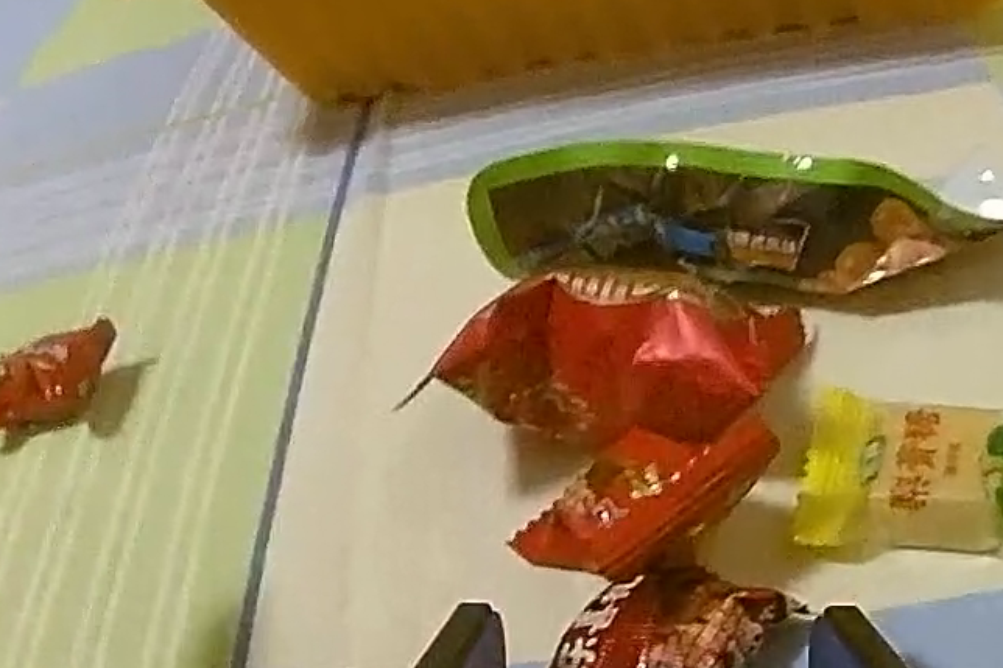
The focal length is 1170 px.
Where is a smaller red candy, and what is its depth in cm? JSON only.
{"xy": [644, 499], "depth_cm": 17.7}
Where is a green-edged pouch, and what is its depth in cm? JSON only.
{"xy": [749, 209], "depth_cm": 22.1}
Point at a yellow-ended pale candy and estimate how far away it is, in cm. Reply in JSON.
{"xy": [946, 480], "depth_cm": 18.0}
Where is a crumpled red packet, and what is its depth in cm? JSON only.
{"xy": [644, 357], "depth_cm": 19.3}
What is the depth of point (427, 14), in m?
0.31
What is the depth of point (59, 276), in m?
0.31
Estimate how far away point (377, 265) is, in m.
0.28
